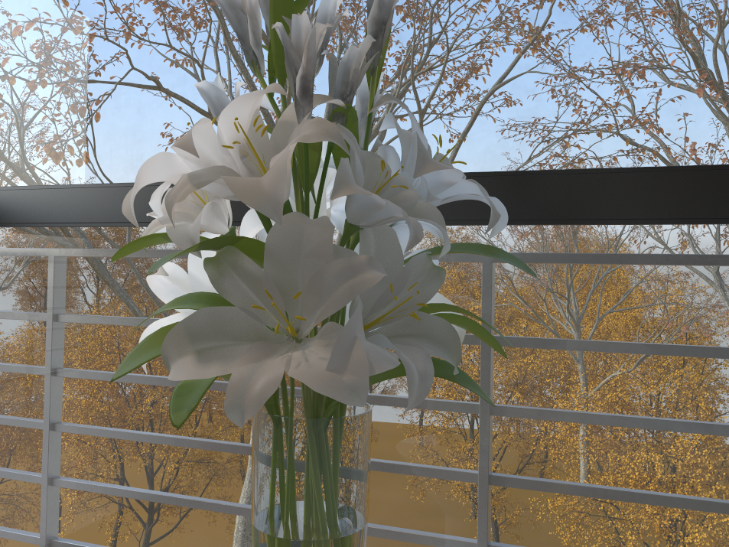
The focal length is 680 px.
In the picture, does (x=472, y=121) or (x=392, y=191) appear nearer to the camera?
(x=392, y=191)

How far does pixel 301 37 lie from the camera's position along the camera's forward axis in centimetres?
66

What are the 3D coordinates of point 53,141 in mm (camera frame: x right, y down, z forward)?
(-4775, -2035, 10358)

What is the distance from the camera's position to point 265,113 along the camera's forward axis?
496 inches

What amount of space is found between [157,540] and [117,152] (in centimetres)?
3468

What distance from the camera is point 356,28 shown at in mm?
15375

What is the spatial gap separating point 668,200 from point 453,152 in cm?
1230

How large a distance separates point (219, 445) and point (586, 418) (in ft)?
9.36

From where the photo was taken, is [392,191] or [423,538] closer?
[392,191]

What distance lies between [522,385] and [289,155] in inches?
2090

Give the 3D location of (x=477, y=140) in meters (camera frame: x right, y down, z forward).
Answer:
(0.53, -0.63, 3.19)

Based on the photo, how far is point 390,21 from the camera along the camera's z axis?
2.48ft

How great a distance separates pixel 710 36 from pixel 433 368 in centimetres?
1442

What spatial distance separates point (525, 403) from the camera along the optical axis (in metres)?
48.1

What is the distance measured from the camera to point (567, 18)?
3033 mm

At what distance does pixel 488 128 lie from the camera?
3.19 m

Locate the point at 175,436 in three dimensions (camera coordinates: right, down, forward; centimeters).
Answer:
(-149, 129, 537)

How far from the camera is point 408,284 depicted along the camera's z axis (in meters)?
0.74

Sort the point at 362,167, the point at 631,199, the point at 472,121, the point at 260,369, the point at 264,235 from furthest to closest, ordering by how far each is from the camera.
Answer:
the point at 472,121 → the point at 631,199 → the point at 264,235 → the point at 362,167 → the point at 260,369

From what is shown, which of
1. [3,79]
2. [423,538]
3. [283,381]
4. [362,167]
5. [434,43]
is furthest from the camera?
[434,43]

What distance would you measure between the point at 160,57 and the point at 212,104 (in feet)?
10.6

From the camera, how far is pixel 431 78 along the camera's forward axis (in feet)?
10.8

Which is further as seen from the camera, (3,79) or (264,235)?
(3,79)
